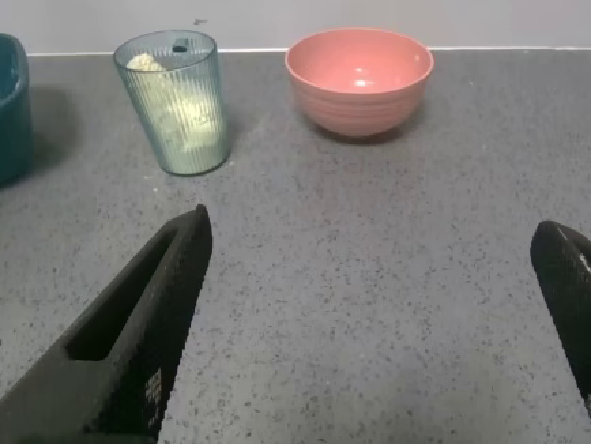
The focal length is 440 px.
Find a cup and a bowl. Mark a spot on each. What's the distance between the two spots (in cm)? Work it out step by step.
Cup: pixel (174, 104), depth ≈ 36.7 cm
Bowl: pixel (358, 81), depth ≈ 50.7 cm
Offset across the image ≈ 17.6 cm
Depth offset = 50.7 − 36.7 = 14.0 cm
Straight-line distance = √(offset across the image² + depth offset²) = √(17.6² + 14.0²) = 22.5 cm
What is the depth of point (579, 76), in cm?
56.9
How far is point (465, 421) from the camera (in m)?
0.27
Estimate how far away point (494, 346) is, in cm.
29.9
